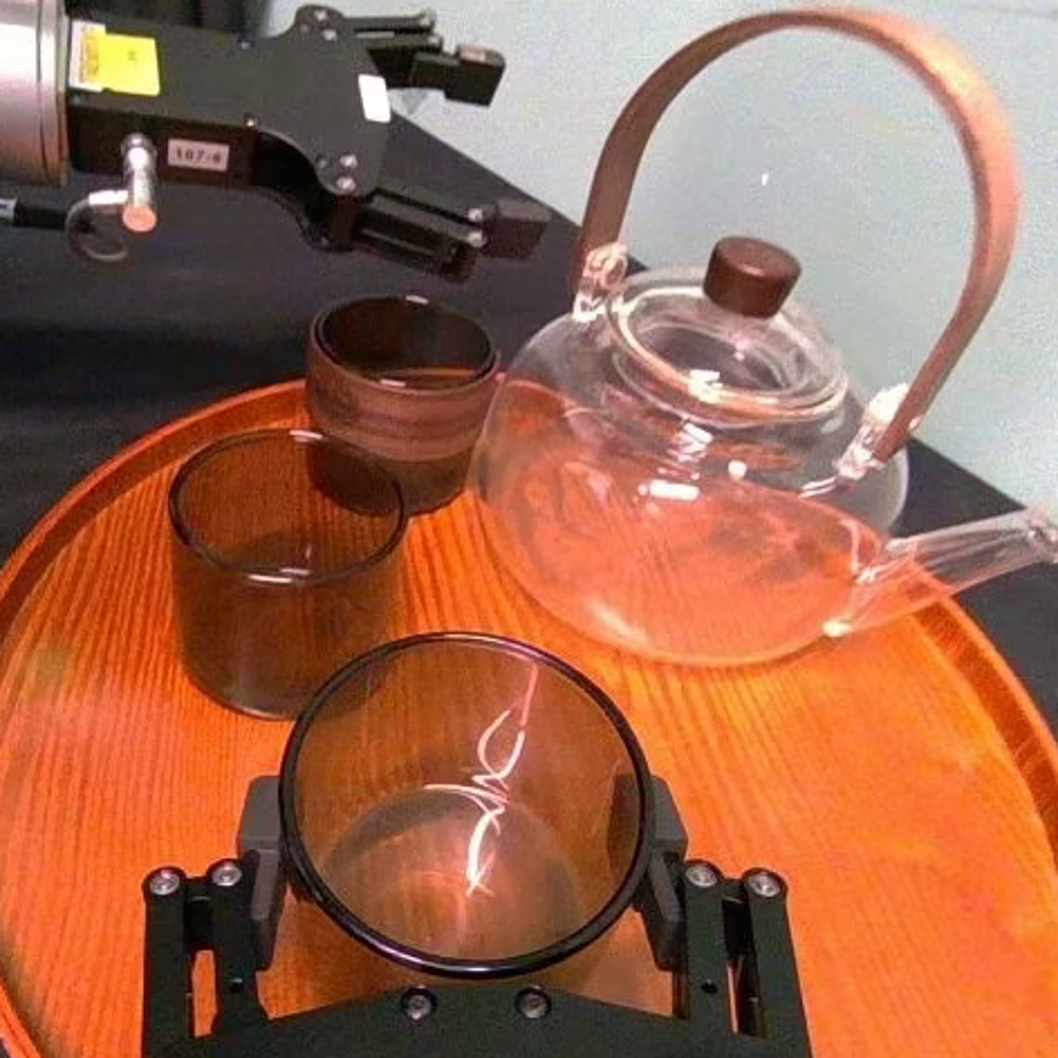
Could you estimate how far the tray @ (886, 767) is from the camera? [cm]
27.9 cm from the camera.
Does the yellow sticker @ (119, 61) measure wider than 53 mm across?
No
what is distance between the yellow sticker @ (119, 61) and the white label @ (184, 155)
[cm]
They're about 3.4 cm apart.
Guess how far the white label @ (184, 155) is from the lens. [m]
The camera is 0.284 m from the white label @ (184, 155).
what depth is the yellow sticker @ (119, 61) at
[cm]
Approximately 27.7 cm.
